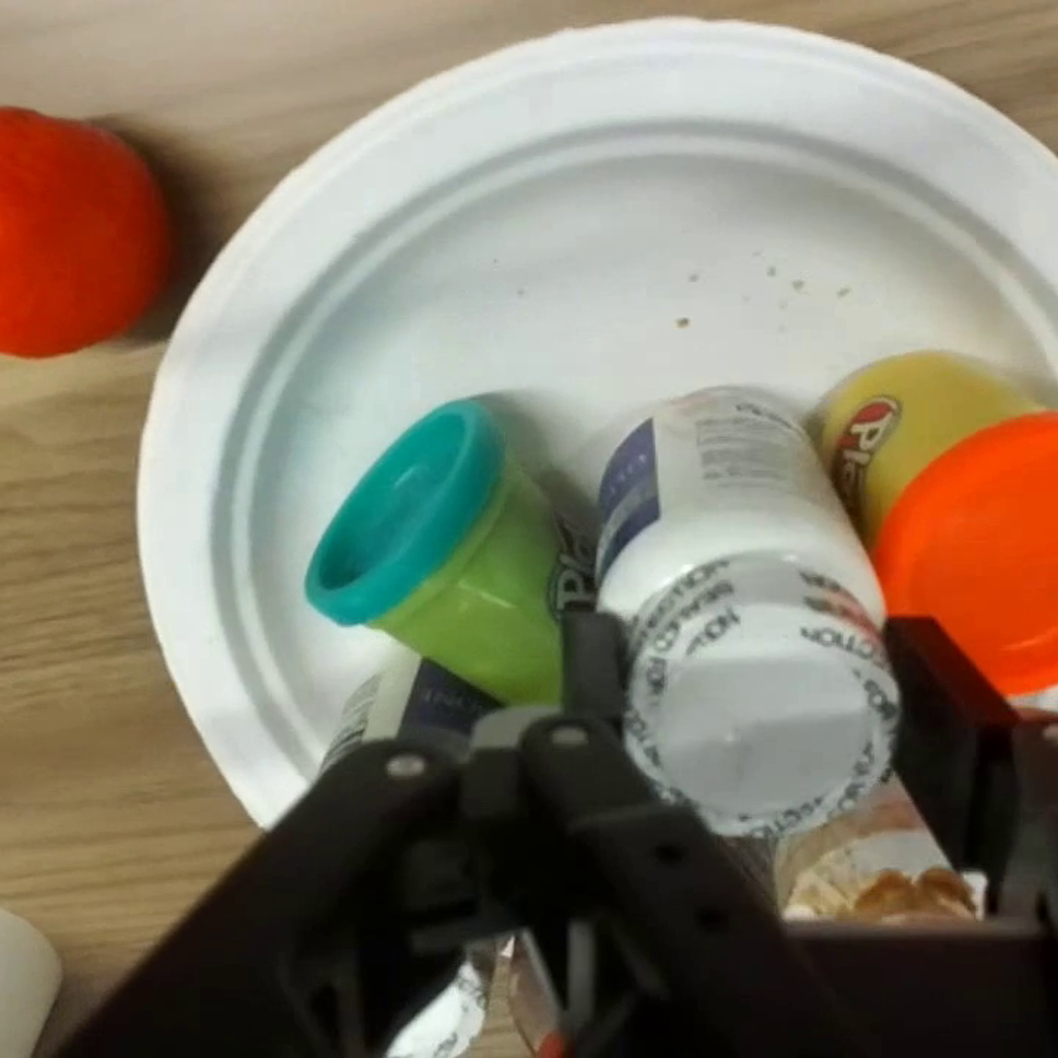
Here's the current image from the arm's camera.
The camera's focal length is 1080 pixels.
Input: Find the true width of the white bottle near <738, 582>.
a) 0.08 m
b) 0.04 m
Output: b
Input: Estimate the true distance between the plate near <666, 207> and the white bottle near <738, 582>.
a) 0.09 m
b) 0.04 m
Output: a
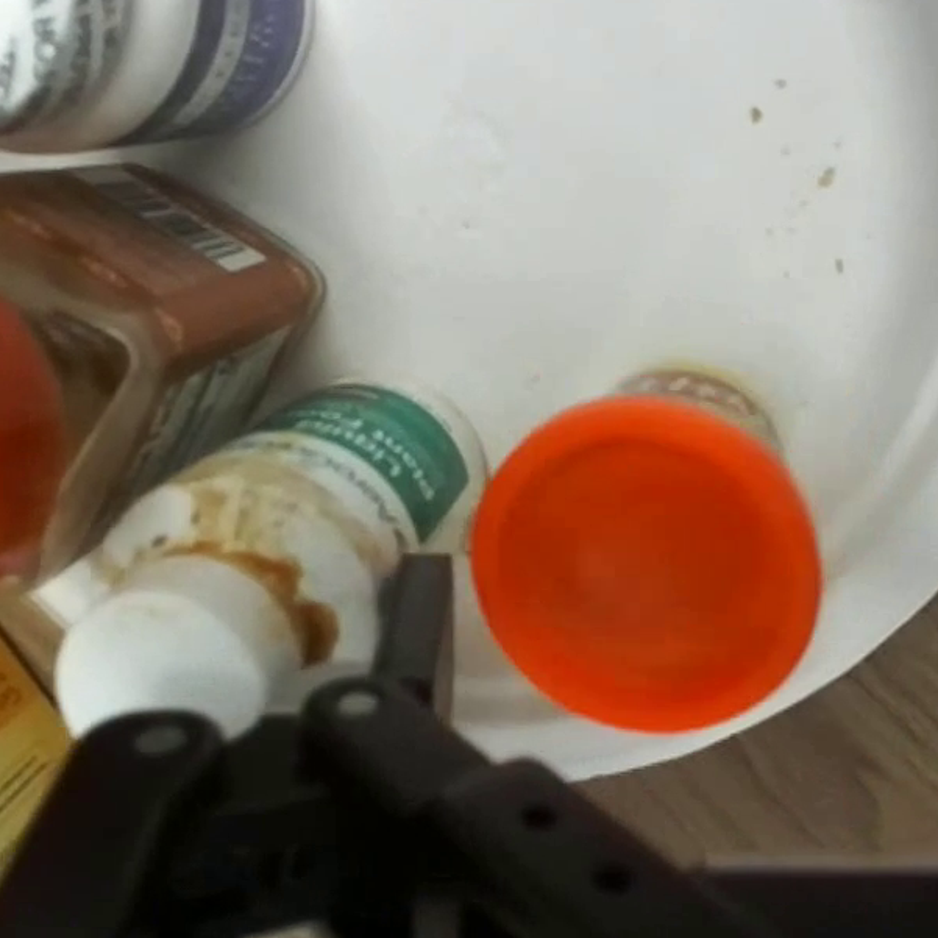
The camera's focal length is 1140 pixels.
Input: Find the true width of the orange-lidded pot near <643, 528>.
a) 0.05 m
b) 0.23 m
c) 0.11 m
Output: a
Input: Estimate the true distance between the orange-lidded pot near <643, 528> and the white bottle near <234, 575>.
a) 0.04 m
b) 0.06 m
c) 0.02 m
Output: b
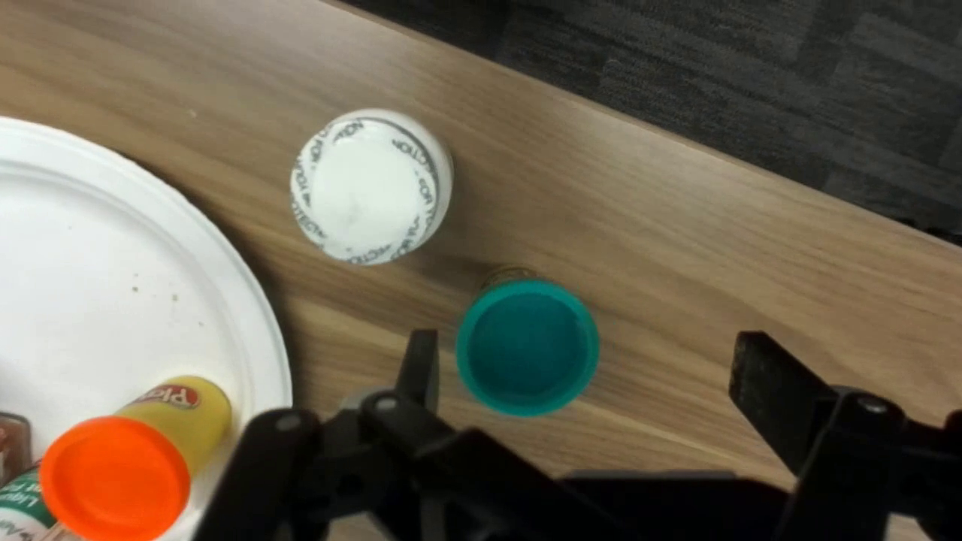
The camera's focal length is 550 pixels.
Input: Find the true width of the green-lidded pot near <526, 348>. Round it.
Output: 0.05 m
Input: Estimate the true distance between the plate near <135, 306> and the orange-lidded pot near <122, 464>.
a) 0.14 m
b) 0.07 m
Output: b
